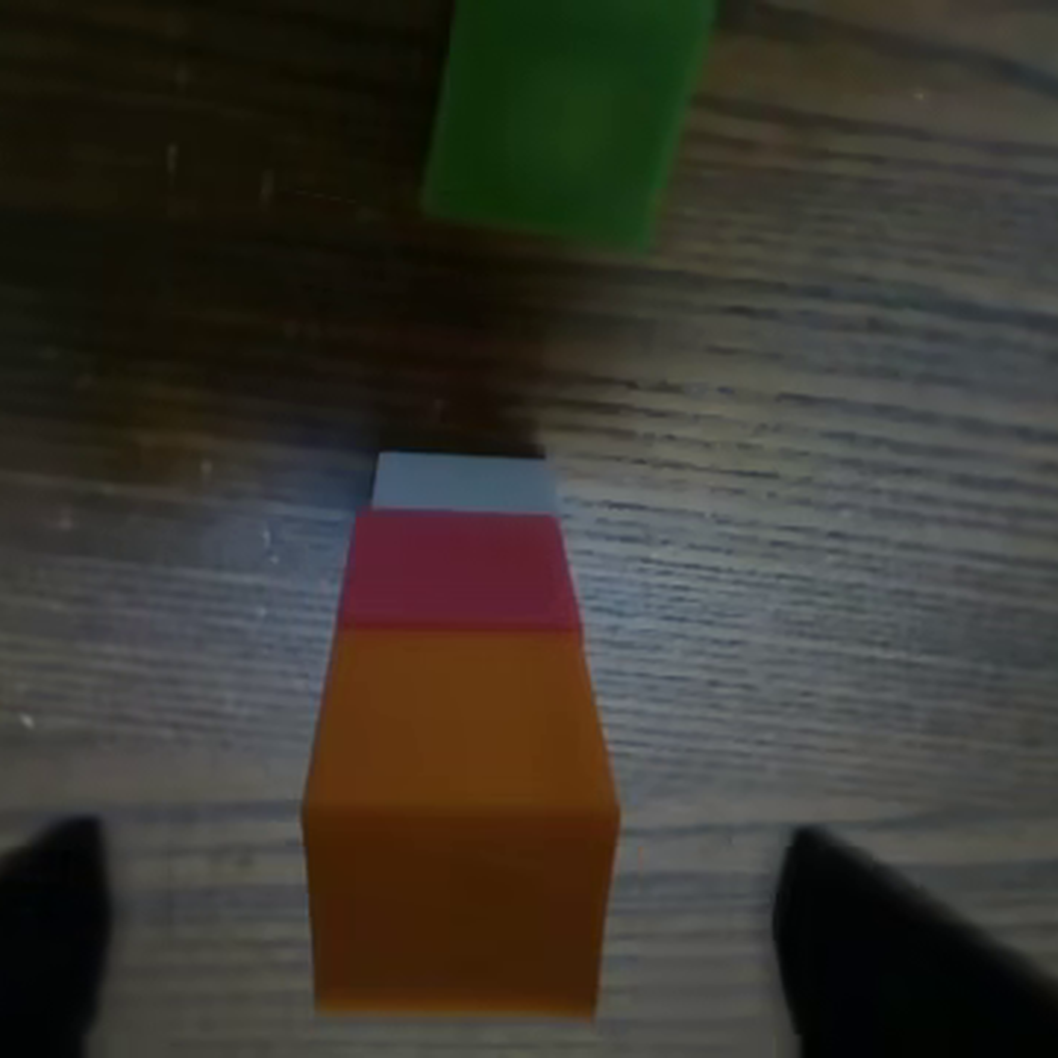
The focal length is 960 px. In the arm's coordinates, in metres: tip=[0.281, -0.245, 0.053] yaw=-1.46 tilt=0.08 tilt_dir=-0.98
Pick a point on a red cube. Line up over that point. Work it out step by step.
Red cube: pixel (456, 574)
Spot straight below the gripper: (431, 883)
Offset right in the image ≈ 0.004 m
Offset up in the image ≈ 0.023 m
Image right, in the arm's axes = (cos(yaw), sin(yaw)) = (cos(-1.46), sin(-1.46)) = (0.111, -0.994)
Image up, in the arm's axes = (-sin(yaw), cos(yaw)) = (0.994, 0.111)
Move = offset right × image right + offset up × image up = 0.004 × (0.111, -0.994) + 0.023 × (0.994, 0.111) = (0.023, -0.001) m
New position = tip + move = (0.281, -0.245) + (0.023, -0.001) = (0.304, -0.246) m
Distance to move = √(0.023² + (-0.001)²) = 0.023 m
Lined up to begin with (within 0.02 m)? 0.023 ≥ 0.02, so no
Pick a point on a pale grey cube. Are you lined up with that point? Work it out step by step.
Pale grey cube: pixel (465, 483)
Spot straight below the gripper: (431, 883)
Offset right in the image ≈ 0.005 m
Offset up in the image ≈ 0.022 m
Image right, in the arm's axes = (cos(yaw), sin(yaw)) = (cos(-1.46), sin(-1.46)) = (0.111, -0.994)
Image up, in the arm's axes = (-sin(yaw), cos(yaw)) = (0.994, 0.111)
Move = offset right × image right + offset up × image up = 0.005 × (0.111, -0.994) + 0.022 × (0.994, 0.111) = (0.022, -0.003) m
New position = tip + move = (0.281, -0.245) + (0.022, -0.003) = (0.303, -0.248) m
Distance to move = √(0.022² + (-0.003)²) = 0.022 m
Lined up (within 0.02 m)? 0.022 ≥ 0.02, so no
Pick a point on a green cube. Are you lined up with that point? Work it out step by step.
Green cube: pixel (571, 119)
Spot straight below the gripper: (431, 883)
Offset right in the image ≈ 0.016 m
Offset up in the image ≈ 0.070 m
Image right, in the arm's axes = (cos(yaw), sin(yaw)) = (cos(-1.46), sin(-1.46)) = (0.111, -0.994)
Image up, in the arm's axes = (-sin(yaw), cos(yaw)) = (0.994, 0.111)
Move = offset right × image right + offset up × image up = 0.016 × (0.111, -0.994) + 0.070 × (0.994, 0.111) = (0.071, -0.008) m
New position = tip + move = (0.281, -0.245) + (0.071, -0.008) = (0.352, -0.253) m
Distance to move = √(0.071² + (-0.008)²) = 0.071 m
Lined up (within 0.02 m)? 0.071 ≥ 0.02, so no
